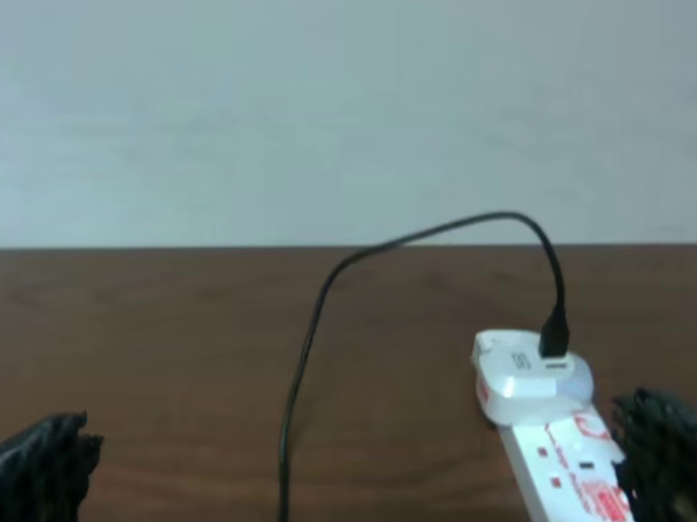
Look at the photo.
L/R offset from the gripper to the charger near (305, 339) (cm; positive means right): -2.8
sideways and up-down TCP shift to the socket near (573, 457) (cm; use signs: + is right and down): 14.1, 17.5
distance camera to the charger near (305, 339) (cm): 45.7
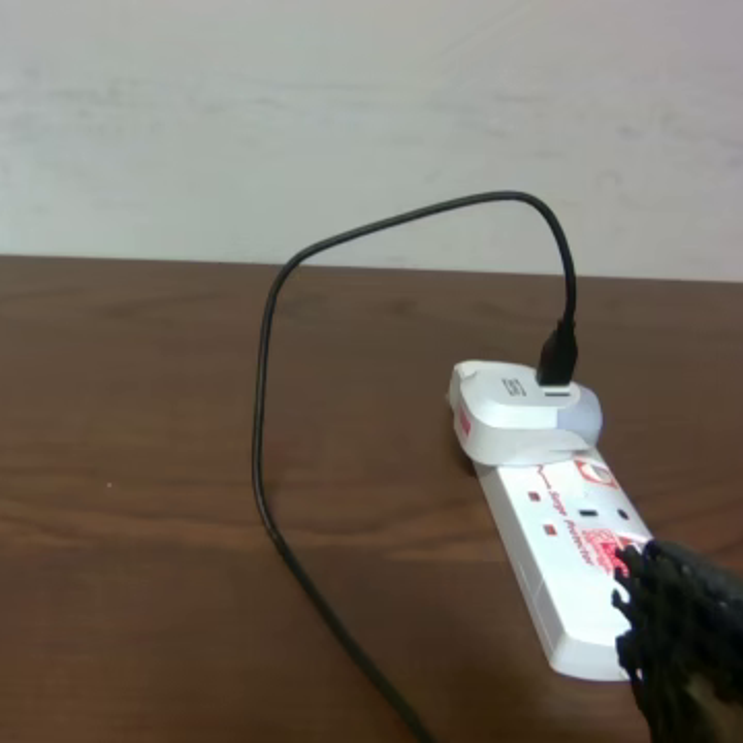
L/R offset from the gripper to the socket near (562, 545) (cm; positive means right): 12.6
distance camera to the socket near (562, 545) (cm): 29.8
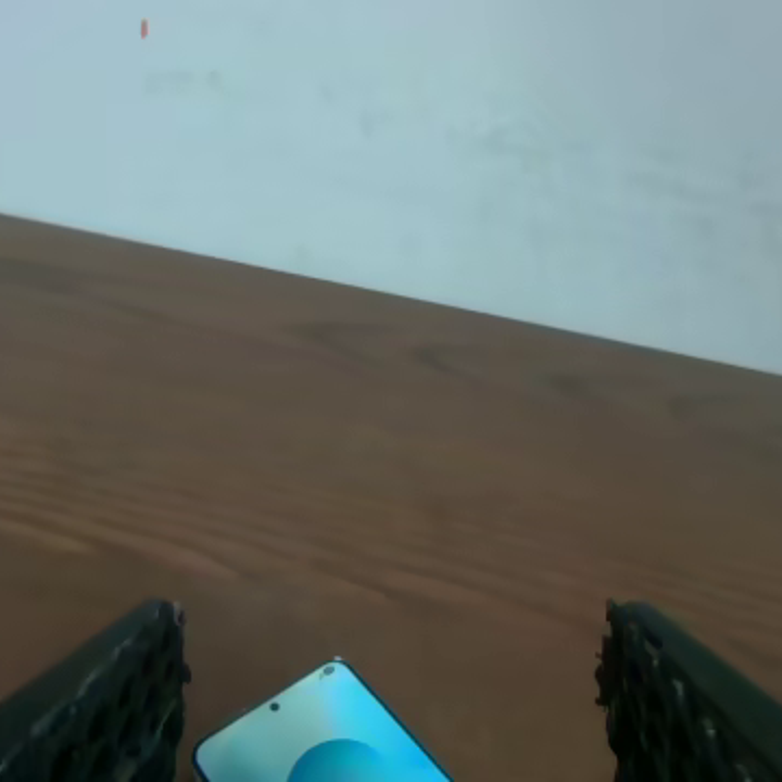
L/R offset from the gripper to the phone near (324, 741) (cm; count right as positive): -2.2
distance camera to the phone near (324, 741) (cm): 24.6
